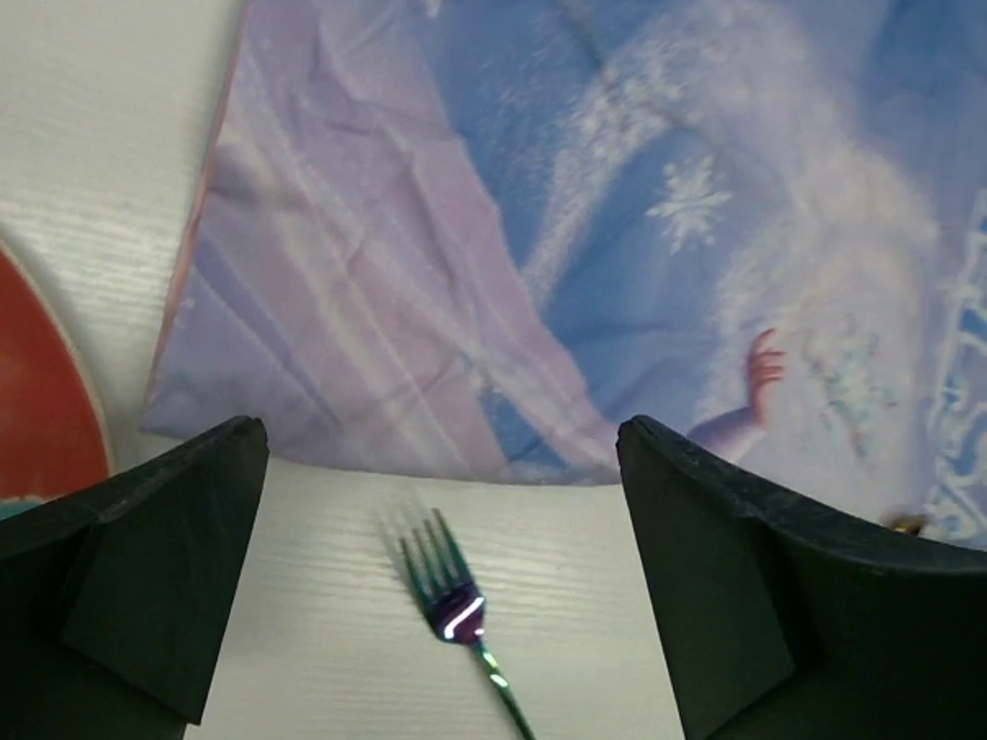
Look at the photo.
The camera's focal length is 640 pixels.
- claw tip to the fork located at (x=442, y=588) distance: 11 centimeters
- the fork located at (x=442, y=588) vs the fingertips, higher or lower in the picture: lower
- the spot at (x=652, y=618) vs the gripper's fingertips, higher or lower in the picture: lower
